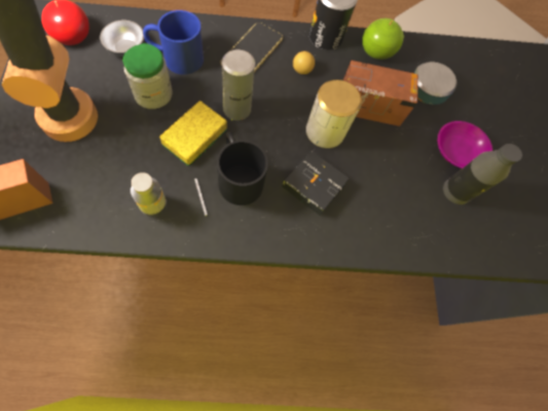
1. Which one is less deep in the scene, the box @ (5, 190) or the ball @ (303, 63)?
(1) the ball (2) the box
(2)
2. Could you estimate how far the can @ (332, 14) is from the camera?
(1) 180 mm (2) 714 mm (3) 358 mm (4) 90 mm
(2)
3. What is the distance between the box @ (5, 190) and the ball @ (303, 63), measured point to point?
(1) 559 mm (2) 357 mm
(1)
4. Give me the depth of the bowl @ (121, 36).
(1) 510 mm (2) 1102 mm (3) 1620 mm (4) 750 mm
(4)
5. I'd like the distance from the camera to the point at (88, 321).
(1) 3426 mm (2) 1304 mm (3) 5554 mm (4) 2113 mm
(2)
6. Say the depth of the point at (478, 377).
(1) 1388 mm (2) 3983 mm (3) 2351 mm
(1)
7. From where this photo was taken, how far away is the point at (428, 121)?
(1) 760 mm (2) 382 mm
(1)
